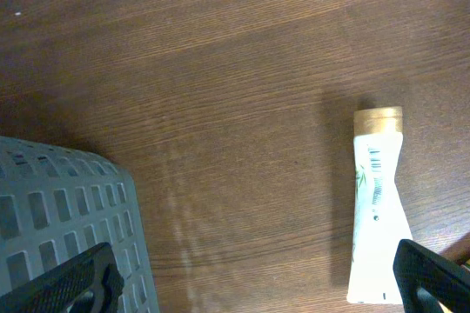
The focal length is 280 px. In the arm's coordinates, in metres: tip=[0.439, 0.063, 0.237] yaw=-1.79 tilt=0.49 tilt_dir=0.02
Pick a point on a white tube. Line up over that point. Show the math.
White tube: at (382, 229)
Where the gripper would land: (282, 190)
Gap right in the picture ≈ 0.108 m
Gap up in the picture ≈ -0.036 m
Picture right, in the arm's axes = (cos(yaw), sin(yaw)) = (cos(-1.79), sin(-1.79)) = (-0.217, -0.976)
Picture up, in the arm's axes = (-sin(yaw), cos(yaw)) = (0.976, -0.217)
Move = gap right × picture right + gap up × picture up = 0.108 × (-0.217, -0.976) + (-0.036) × (0.976, -0.217) = (-0.059, -0.098) m
New position = tip + move = (0.439, 0.063) + (-0.059, -0.098) = (0.380, -0.035) m
Length of the move = √((-0.059)² + (-0.098)²) = 0.114 m
Lined up already (within 0.02 m)? 0.114 ≥ 0.02, so no
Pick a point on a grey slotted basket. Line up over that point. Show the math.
Grey slotted basket: at (57, 201)
Where the gripper would land: (282, 190)
Gap right in the picture ≈ -0.165 m
Gap up in the picture ≈ 0.001 m
Picture right, in the arm's axes = (cos(yaw), sin(yaw)) = (cos(-1.79), sin(-1.79)) = (-0.217, -0.976)
Picture up, in the arm's axes = (-sin(yaw), cos(yaw)) = (0.976, -0.217)
Move = gap right × picture right + gap up × picture up = -0.165 × (-0.217, -0.976) + 0.001 × (0.976, -0.217) = (0.037, 0.161) m
New position = tip + move = (0.439, 0.063) + (0.037, 0.161) = (0.476, 0.224) m
Length of the move = √(0.037² + 0.161²) = 0.165 m
Lined up already (within 0.02 m)? 0.165 ≥ 0.02, so no
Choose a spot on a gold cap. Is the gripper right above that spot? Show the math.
Gold cap: at (380, 120)
Where the gripper would land: (282, 190)
Gap right in the picture ≈ 0.102 m
Gap up in the picture ≈ 0.078 m
Picture right, in the arm's axes = (cos(yaw), sin(yaw)) = (cos(-1.79), sin(-1.79)) = (-0.217, -0.976)
Picture up, in the arm's axes = (-sin(yaw), cos(yaw)) = (0.976, -0.217)
Move = gap right × picture right + gap up × picture up = 0.102 × (-0.217, -0.976) + 0.078 × (0.976, -0.217) = (0.054, -0.116) m
New position = tip + move = (0.439, 0.063) + (0.054, -0.116) = (0.493, -0.053) m
Length of the move = √(0.054² + (-0.116)²) = 0.128 m
Lined up (within 0.02 m)? 0.128 ≥ 0.02, so no
